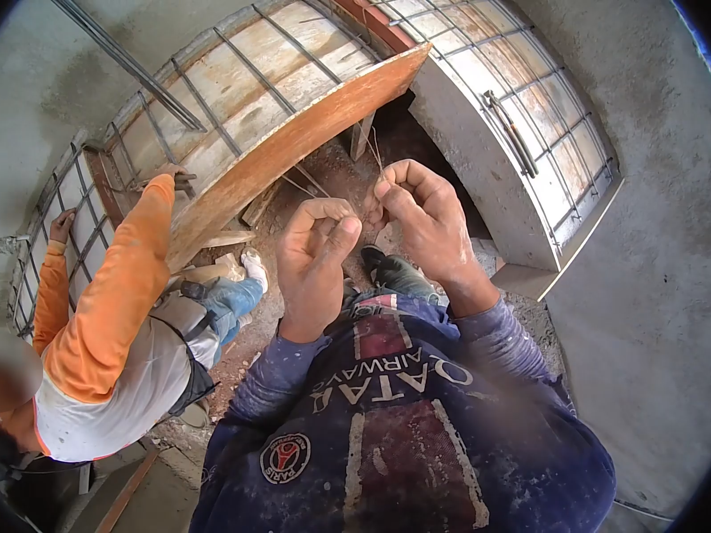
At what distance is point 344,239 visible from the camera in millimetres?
252

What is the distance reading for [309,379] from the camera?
337 mm

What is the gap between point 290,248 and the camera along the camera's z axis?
0.261 metres

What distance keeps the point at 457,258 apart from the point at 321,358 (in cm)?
24.5

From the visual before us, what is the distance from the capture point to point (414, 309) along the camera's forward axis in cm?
52.3

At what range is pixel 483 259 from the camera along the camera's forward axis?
1.428 meters

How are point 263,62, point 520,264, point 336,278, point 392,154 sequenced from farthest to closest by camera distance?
1. point 392,154
2. point 520,264
3. point 263,62
4. point 336,278

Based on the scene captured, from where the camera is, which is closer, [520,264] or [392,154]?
[520,264]

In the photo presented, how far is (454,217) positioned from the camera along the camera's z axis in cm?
23.7

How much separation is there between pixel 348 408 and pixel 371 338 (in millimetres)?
155

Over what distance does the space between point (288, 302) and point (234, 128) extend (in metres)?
0.516

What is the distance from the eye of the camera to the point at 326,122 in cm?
51.6

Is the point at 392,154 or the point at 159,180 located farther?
the point at 392,154

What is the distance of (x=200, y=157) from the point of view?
1.823 feet

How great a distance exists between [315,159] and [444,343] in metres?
1.175

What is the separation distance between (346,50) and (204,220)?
55.4cm

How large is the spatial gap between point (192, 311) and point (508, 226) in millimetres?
871

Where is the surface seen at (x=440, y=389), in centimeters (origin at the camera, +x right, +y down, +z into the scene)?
(8.5, 12.2, 24.1)

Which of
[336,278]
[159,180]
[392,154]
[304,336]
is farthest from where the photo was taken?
[392,154]

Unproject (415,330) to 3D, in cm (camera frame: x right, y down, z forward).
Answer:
(8.9, 9.6, 39.4)

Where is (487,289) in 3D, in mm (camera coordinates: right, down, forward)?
(137, 25, 261)

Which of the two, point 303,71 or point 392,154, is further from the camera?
point 392,154

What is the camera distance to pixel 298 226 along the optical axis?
260 millimetres
